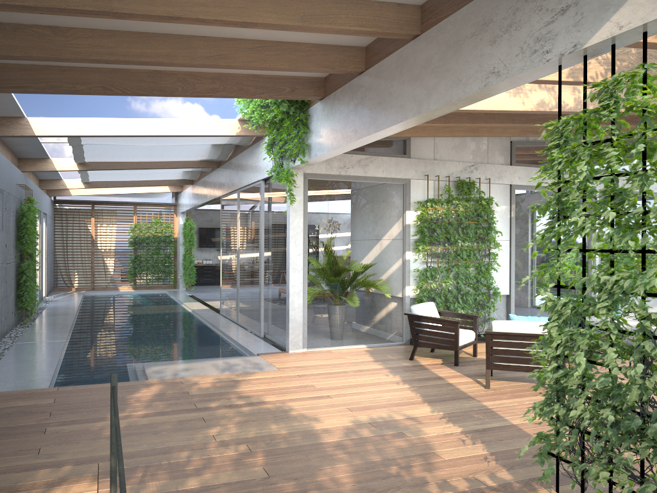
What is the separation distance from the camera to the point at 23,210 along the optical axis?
425 inches

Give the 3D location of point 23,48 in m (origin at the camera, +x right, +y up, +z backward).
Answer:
(-2.59, 1.68, -4.83)

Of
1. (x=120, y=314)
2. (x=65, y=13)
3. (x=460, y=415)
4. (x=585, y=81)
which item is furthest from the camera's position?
(x=120, y=314)

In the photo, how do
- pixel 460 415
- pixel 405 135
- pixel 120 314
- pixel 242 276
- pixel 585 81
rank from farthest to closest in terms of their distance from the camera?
pixel 120 314, pixel 242 276, pixel 405 135, pixel 460 415, pixel 585 81

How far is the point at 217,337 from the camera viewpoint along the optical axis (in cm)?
1026

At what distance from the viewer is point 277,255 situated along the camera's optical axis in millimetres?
9251

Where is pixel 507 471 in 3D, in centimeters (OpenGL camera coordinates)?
(125, -157, -398)

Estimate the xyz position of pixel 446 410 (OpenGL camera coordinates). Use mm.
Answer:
(1133, -1569, -5447)

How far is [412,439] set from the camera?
15.2 ft

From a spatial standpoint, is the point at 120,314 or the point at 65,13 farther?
the point at 120,314

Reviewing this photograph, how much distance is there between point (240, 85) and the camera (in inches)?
264

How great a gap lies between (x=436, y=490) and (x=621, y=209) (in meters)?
2.06

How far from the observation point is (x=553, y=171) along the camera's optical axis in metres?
3.50

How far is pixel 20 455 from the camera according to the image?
4.22 m

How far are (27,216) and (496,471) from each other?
9938mm

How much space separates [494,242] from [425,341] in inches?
105

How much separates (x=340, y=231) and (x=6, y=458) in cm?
549

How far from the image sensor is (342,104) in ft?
21.4

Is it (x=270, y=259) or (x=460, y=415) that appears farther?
(x=270, y=259)

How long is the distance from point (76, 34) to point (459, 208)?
621cm

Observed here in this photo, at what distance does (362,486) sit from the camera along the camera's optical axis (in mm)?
3717

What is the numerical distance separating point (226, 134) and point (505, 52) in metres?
6.15

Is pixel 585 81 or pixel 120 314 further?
pixel 120 314
